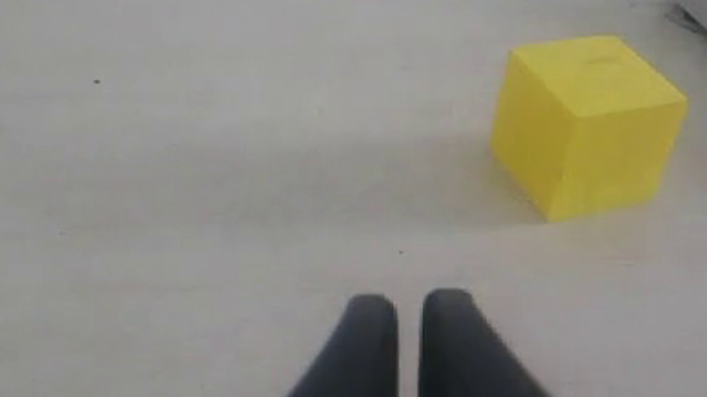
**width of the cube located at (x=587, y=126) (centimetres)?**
about 9.1cm

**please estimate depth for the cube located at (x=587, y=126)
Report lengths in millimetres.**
about 374mm

